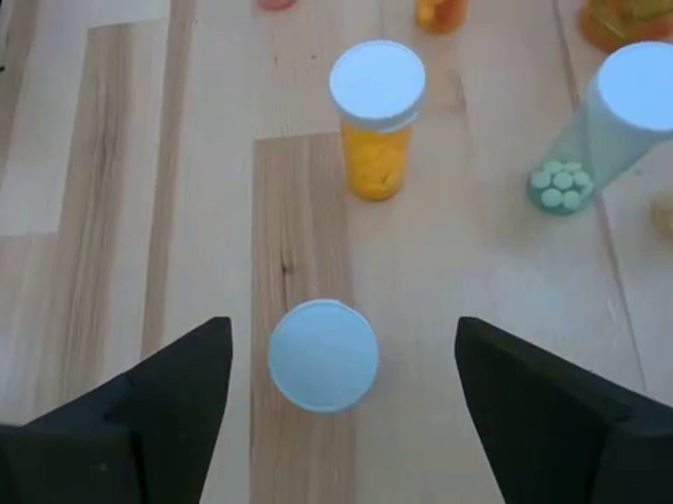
how should the end effector move to reach the wide orange bottle @ (620, 23), relative to itself Answer: 4.6 in right, 3.1 in up and 3.9 in forward from the fingertips.
Along the tool's pointing axis, how far past the tip is the white cap @ (377, 76)? Answer: 1.6 in.
If the end effector should aim straight at the white cap @ (377, 76), what in-plane move is needed? Answer: About 0.5 in right and 2.3 in up.
